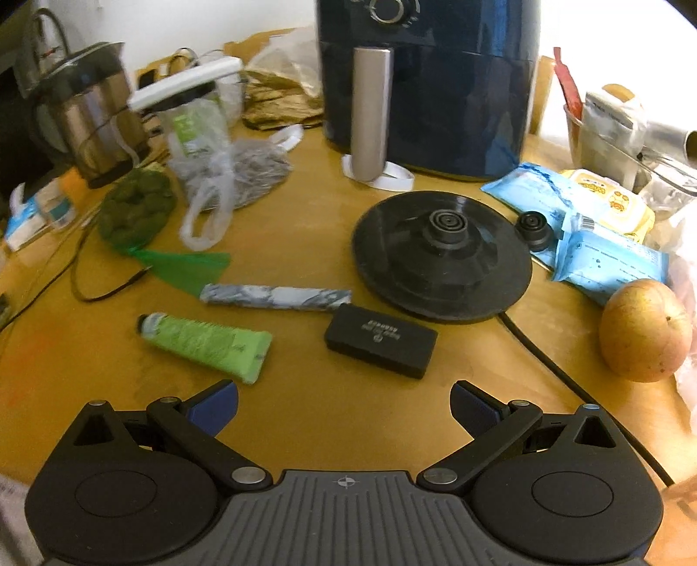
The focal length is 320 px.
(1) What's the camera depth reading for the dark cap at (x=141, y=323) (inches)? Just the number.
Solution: 8.5
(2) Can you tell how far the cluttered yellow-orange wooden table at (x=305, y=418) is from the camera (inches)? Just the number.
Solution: 7.4
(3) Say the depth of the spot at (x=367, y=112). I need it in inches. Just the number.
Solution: 9.8
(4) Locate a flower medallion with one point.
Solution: Flower medallion not visible
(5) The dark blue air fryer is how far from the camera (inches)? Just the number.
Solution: 10.0
